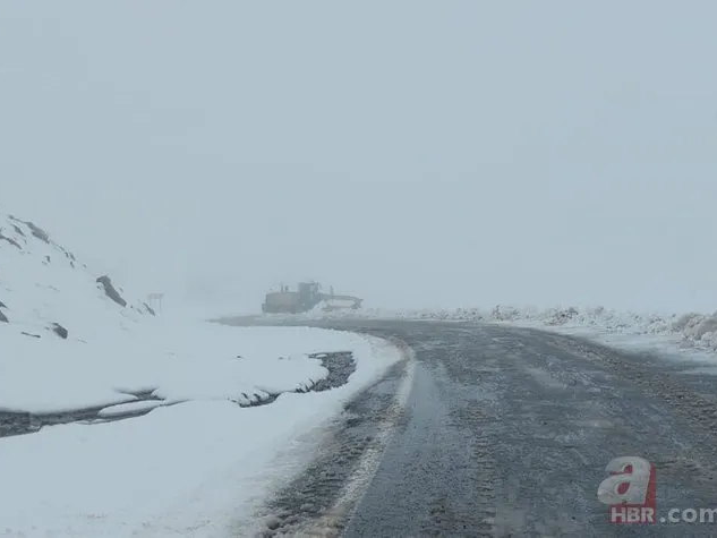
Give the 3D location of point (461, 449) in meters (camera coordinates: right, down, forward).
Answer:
(1.01, 1.77, 6.06)

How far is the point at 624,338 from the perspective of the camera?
53.8 feet

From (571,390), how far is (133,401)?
6.70 metres

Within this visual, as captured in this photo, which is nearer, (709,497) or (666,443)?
(709,497)

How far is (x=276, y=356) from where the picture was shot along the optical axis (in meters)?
15.9

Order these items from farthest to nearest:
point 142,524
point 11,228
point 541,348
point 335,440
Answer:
point 11,228 → point 541,348 → point 335,440 → point 142,524

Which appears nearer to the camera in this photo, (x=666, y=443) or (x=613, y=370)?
(x=666, y=443)

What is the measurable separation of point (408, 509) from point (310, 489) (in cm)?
91

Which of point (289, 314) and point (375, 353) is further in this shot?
point (289, 314)

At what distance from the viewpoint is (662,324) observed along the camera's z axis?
57.9 feet

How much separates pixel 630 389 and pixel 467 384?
2.43 meters

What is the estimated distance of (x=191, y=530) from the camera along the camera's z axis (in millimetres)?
4150

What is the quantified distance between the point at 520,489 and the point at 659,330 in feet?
47.3

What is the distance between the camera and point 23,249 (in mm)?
18771

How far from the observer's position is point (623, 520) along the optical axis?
4140mm

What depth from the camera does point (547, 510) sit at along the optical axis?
4.32 m

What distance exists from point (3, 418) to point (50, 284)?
927 centimetres

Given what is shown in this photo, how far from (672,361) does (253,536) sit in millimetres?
9994

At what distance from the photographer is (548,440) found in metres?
6.23

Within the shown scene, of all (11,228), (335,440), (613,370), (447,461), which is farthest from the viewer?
(11,228)

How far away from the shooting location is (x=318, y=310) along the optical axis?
1975 inches

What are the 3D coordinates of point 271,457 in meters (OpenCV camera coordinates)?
(-0.86, 1.86, 6.05)

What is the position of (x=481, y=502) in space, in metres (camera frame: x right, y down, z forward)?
(0.90, 1.71, 4.51)
